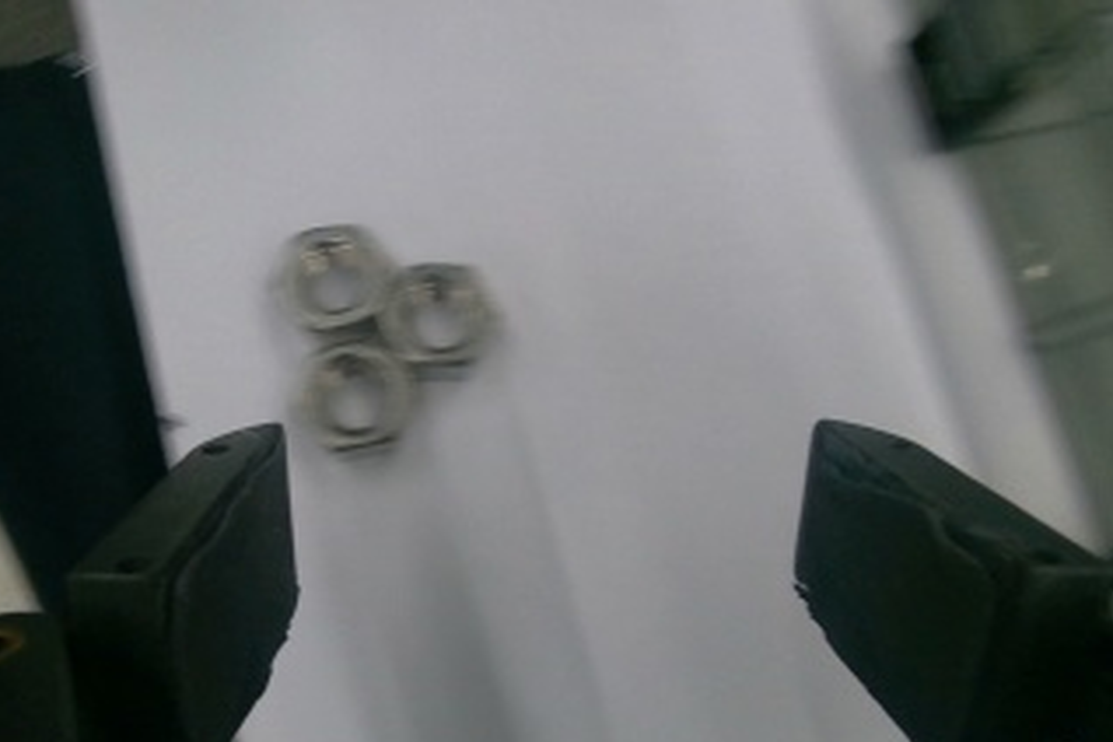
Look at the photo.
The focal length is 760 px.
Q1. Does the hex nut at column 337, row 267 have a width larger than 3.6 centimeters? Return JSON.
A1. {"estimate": false}

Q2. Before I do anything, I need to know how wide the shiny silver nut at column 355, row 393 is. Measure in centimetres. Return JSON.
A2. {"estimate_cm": 2.2}

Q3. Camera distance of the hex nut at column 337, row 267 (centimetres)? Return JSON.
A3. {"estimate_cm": 15.9}

